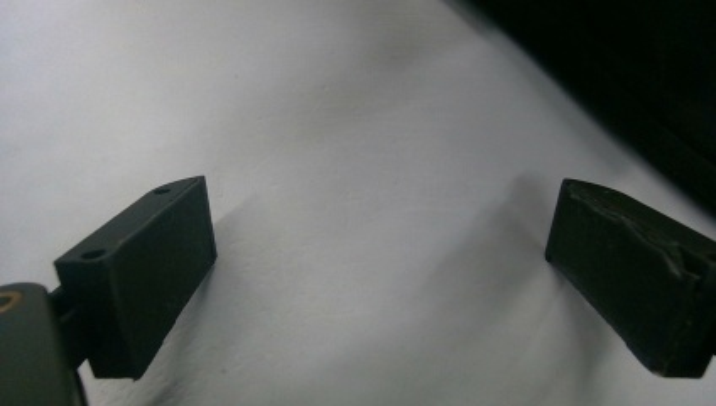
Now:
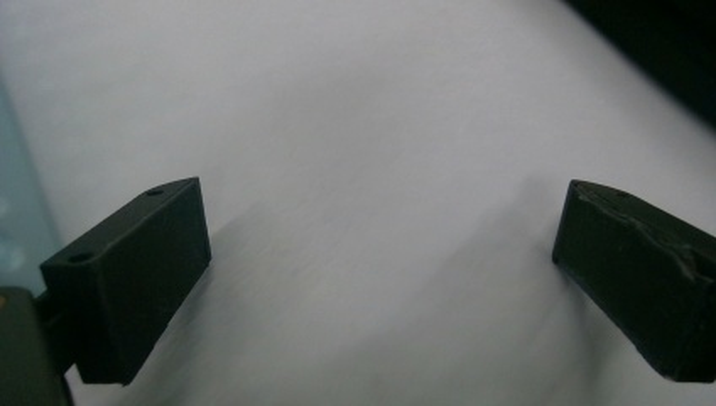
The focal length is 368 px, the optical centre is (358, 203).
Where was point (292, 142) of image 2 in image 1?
[229, 211]
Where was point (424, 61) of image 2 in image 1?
[375, 113]
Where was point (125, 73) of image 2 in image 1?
[41, 131]
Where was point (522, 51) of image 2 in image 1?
[479, 100]
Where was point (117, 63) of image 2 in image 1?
[32, 119]
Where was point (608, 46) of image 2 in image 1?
[568, 94]
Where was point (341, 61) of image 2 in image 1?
[286, 115]
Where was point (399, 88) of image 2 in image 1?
[348, 145]
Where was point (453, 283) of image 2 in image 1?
[405, 375]
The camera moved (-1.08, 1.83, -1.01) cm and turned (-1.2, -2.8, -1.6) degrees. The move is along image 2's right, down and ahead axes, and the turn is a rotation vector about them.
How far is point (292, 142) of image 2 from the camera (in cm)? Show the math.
Match in image 1: (229, 211)
Lens distortion: small
Without the rotation = (229, 211) rotated by (1.2, 2.8, 1.6) degrees = (249, 200)
Disparity in y = 200 - 142 = 58 px
Pixels from centre = 200 - 203 = -3 px
Depth = (focal length * move down - pixels from centre * move ahead) / disparity = (368 * 1.83 - (-3) * (-1.01)) / 58 = (673.44 - 3.03) / 58 = 670.41 / 58 = 11.6 cm
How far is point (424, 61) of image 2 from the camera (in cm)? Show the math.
Match in image 1: (375, 113)
Lens distortion: small
Without the rotation = (375, 113) rotated by (1.2, 2.8, 1.6) degrees = (396, 105)
Disparity in y = 105 - 61 = 44 px
Pixels from centre = 105 - 203 = -98 px
Depth = (focal length * move down - pixels from centre * move ahead) / disparity = (368 * 1.83 - (-98) * (-1.01)) / 44 = (673.44 - 98.98) / 44 = 574.46 / 44 = 13.1 cm
